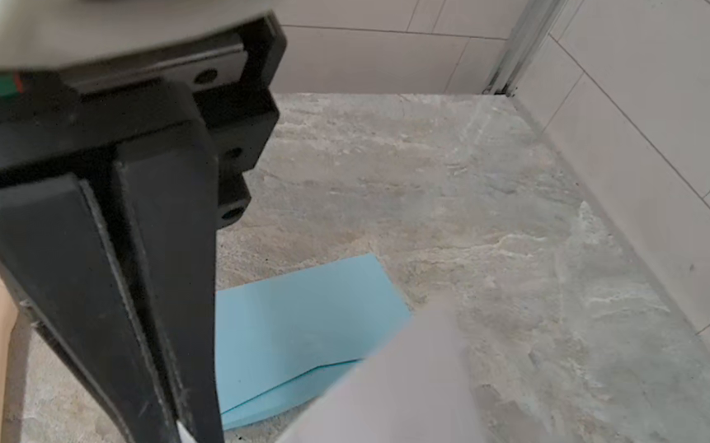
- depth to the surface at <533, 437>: 47.7 centimetres
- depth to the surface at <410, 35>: 79.7 centimetres
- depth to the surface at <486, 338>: 53.2 centimetres
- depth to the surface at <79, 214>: 9.6 centimetres
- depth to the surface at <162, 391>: 10.3 centimetres
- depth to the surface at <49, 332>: 10.0 centimetres
